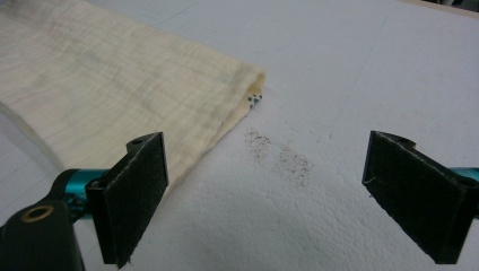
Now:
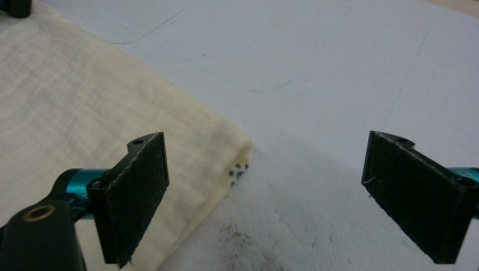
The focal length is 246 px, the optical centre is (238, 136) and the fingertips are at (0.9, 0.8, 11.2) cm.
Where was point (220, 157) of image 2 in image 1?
[242, 82]
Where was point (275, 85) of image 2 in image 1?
[274, 48]
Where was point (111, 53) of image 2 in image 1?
[146, 27]
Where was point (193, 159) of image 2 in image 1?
[221, 88]
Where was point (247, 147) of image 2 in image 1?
[263, 76]
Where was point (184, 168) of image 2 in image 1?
[215, 94]
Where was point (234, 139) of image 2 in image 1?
[254, 68]
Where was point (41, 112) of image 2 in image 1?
[88, 66]
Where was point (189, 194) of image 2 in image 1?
[218, 113]
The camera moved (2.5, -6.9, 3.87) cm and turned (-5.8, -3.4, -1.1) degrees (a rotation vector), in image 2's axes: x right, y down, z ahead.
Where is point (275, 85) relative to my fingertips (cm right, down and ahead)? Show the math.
Match in image 1: (274, 48)
Lens distortion: small
With the camera's turn undone = (274, 48) rotated by (5.8, 3.4, 1.1) degrees = (293, 18)
Disparity in y = 18 - 85 = -67 px
Pixels from centre = 18 - 136 = -118 px
Depth = (focal length * move down - pixels from centre * move ahead) / disparity = (246 * (-6.9) - (-118) * 3.87) / (-67) = (-1697.4 - (-456.66)) / (-67) = -1240.74 / (-67) = 18.5 cm
Right of the camera = (x - centre x) * depth / focal length = (275 - 238) * 18.5 / 246 = 2.8 cm
Down from the camera = (y - centre y) * depth / focal length = (85 - 136) * 18.5 / 246 = -3.8 cm
Offset = (right, down, depth) - fingertips = (2.8, -3.8, 18.5) - (0.9, 0.8, 11.2) = (1.9, -4.6, 7.3) cm
Between the fingers? no
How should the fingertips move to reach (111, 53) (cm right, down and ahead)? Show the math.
Match in image 1: (146, 27)
Lens distortion: small
With the camera's turn undone = (146, 27) rotated by (5.8, 3.4, 1.1) degrees = (160, -3)
Disparity in y = -3 - 53 = -56 px
Pixels from centre = -3 - 136 = -139 px
Depth = (focal length * move down - pixels from centre * move ahead) / disparity = (246 * (-6.9) - (-139) * 3.87) / (-56) = (-1697.4 - (-537.93)) / (-56) = -1159.47 / (-56) = 20.7 cm
Right of the camera = (x - centre x) * depth / focal length = (111 - 238) * 20.7 / 246 = -10.7 cm
Down from the camera = (y - centre y) * depth / focal length = (53 - 136) * 20.7 / 246 = -7.0 cm
Offset = (right, down, depth) - fingertips = (-10.7, -7.0, 20.7) - (0.9, 0.8, 11.2) = (-11.6, -7.8, 9.5) cm
Between the fingers? no
